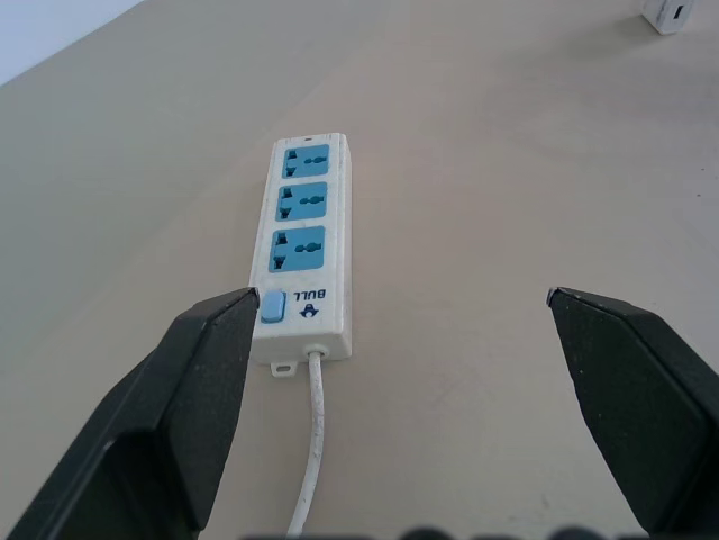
### Tell me the distance from the camera to pixel column 412, row 383.
(A) 24.8cm
(B) 37.6cm
(A)

### Work out how far pixel column 311, row 506 is from the camera's viewpoint.
(A) 6.5cm
(B) 39.4cm
(C) 21.6cm
(D) 11.8cm
(C)

### Looking at this photo, what's the depth of pixel column 517, row 476?
(A) 13.4cm
(B) 21.2cm
(B)

### Seen from the camera, which is farther off, pixel column 343, row 426 or pixel column 363, row 51?
(A) pixel column 343, row 426
(B) pixel column 363, row 51
(B)

### Range to pixel column 457, row 300?
(A) 27.4cm
(B) 54.5cm
(A)

